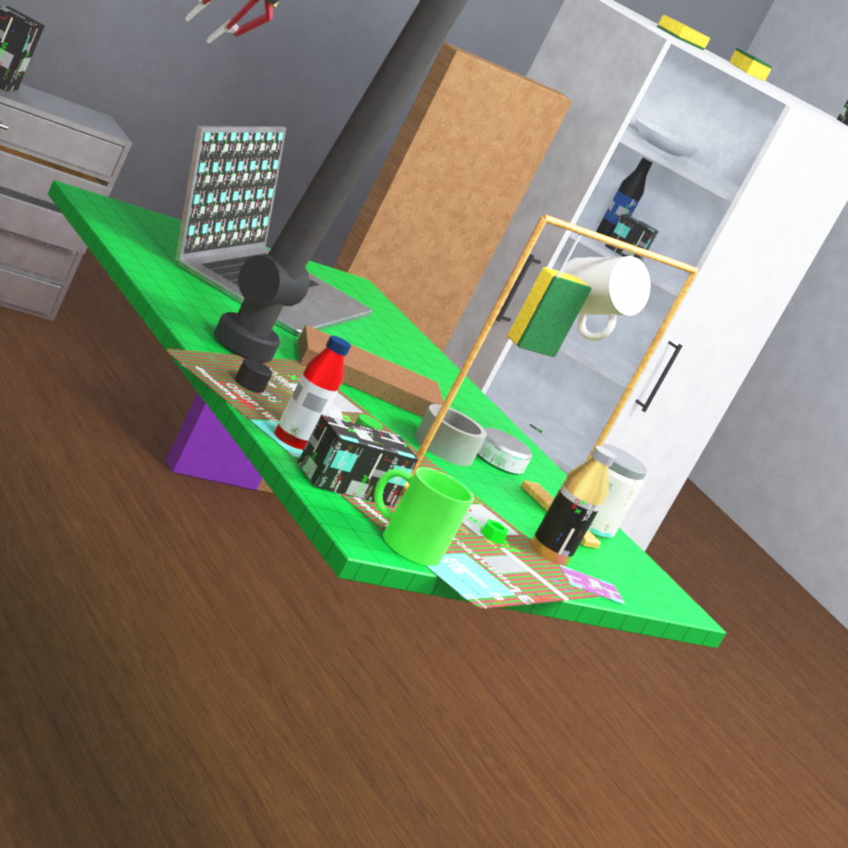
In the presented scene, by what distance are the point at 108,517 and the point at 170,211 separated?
2178 mm

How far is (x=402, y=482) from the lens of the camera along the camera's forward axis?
2.245 meters

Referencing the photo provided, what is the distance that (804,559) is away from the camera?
17.443ft

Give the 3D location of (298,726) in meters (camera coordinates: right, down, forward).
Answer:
(-0.219, 0.526, 3.072)

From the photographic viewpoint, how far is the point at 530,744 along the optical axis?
3.439 m

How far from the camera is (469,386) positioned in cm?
295.0

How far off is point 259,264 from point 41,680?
0.806 metres

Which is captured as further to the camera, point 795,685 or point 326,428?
point 795,685

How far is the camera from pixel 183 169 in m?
5.421

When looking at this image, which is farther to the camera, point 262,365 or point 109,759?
point 109,759

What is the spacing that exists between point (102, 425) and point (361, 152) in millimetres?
1618

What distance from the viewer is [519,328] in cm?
232.2

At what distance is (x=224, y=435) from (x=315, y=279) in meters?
0.857

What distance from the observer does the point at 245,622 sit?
3340mm

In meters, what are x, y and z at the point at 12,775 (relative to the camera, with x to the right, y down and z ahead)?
(-0.594, 0.507, 2.546)

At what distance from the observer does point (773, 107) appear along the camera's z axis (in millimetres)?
4319

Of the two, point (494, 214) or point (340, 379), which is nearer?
point (340, 379)
